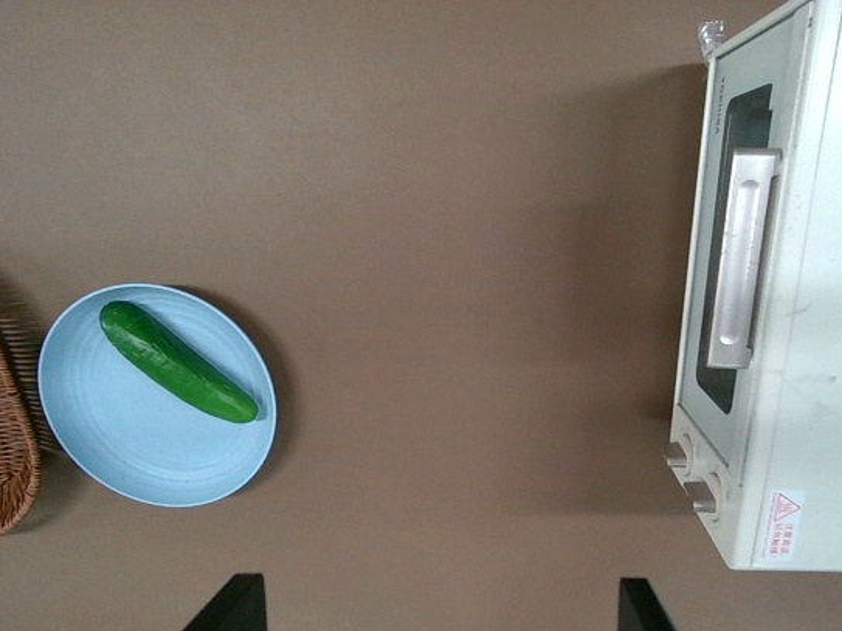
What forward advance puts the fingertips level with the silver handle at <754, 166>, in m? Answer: 0.212 meters from the fingertips.
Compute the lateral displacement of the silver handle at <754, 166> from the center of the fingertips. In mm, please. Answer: 162 millimeters to the right or so.
